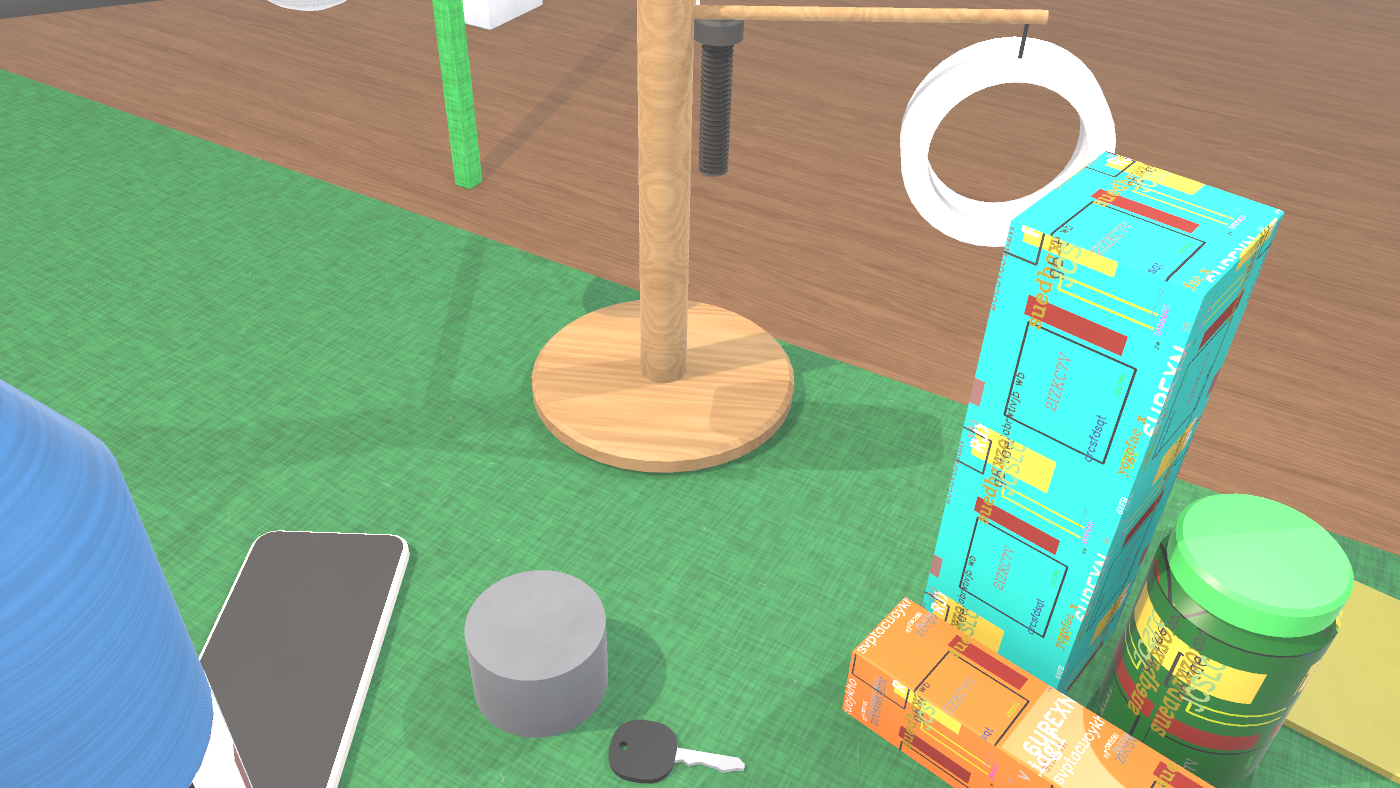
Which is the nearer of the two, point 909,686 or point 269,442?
point 909,686

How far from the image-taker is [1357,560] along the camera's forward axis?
55.3cm

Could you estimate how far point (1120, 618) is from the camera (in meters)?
0.520

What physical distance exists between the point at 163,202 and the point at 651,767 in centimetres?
59.1

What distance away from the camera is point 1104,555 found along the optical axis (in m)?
0.407

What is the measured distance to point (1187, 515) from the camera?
41.7 cm

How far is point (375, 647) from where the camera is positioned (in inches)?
19.17

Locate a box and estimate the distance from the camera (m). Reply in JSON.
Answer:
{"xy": [1088, 404], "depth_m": 0.381}

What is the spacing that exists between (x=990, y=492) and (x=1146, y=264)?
0.119m

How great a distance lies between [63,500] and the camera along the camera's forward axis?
0.223 metres

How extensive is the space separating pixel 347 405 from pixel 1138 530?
42.5cm

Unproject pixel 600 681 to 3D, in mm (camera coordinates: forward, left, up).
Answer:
(467, 42, -122)

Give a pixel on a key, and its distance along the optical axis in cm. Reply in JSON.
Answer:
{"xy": [657, 753], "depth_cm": 45.4}

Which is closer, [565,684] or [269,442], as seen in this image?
[565,684]

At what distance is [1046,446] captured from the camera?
40.2 centimetres

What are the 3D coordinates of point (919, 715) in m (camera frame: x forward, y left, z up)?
(0.440, -0.088, -0.129)

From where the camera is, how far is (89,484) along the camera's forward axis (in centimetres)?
23.1

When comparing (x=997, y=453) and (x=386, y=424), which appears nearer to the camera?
(x=997, y=453)

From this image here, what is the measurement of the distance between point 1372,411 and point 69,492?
73.90 inches
